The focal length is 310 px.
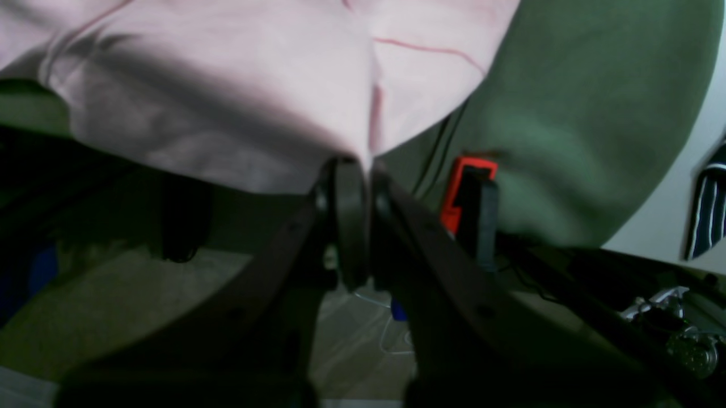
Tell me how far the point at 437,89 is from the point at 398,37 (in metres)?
0.032

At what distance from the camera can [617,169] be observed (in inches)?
8.83

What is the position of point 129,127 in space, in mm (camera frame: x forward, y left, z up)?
(141, 107, 35)

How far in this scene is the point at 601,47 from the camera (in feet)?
0.643

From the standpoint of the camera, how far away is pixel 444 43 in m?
0.158

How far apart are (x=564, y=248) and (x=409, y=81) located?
7.89 inches

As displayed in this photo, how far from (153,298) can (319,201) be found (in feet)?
3.776

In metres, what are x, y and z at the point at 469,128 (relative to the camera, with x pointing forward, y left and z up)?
(0.196, -0.067, 0.048)

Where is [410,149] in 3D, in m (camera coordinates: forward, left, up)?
(0.195, -0.029, 0.034)

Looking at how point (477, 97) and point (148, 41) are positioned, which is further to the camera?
point (477, 97)

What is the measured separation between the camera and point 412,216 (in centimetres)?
8.8

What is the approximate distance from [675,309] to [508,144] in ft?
1.745

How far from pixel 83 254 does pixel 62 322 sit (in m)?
0.260

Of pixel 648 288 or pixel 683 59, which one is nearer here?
pixel 683 59

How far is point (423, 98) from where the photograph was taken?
15.3 cm

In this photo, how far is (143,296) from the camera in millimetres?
980

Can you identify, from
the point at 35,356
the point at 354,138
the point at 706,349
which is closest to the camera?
the point at 354,138

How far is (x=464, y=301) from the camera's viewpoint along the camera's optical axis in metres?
0.061

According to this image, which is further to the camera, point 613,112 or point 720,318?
point 720,318

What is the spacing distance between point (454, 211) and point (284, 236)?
15.1cm

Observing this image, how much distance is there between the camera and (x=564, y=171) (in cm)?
22.0

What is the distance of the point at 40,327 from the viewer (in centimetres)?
95.1

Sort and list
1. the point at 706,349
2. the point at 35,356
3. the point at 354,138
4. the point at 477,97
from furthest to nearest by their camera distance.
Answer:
the point at 35,356
the point at 706,349
the point at 477,97
the point at 354,138
